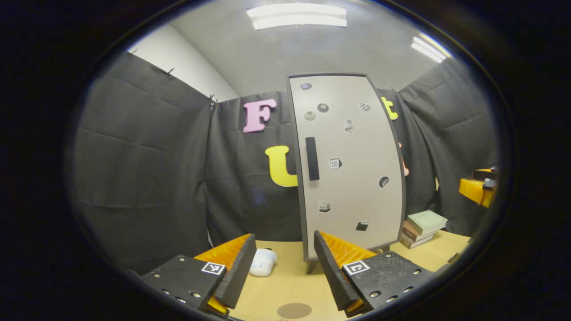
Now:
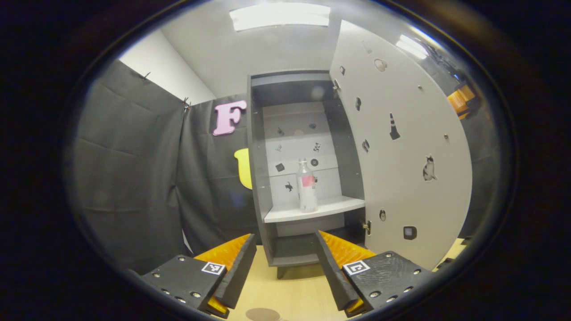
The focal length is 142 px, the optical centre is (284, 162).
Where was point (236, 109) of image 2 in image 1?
[266, 108]
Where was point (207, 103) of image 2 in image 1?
[235, 101]
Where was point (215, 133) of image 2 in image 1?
[245, 130]
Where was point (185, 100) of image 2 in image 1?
[211, 97]
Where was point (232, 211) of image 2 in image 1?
[261, 207]
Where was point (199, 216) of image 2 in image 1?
[226, 212]
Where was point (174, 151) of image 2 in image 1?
[202, 147]
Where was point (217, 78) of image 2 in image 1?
[239, 76]
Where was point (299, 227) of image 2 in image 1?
hidden
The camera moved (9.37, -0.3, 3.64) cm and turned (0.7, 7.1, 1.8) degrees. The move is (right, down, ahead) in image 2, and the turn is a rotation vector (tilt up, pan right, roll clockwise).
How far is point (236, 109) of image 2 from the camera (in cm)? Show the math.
In image 1: (266, 108)
Lens distortion: too large to triangulate
Estimated depth ≈ 110.9 cm
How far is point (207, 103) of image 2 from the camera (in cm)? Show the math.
In image 1: (235, 101)
Lens distortion: too large to triangulate
Estimated depth ≈ 114.9 cm
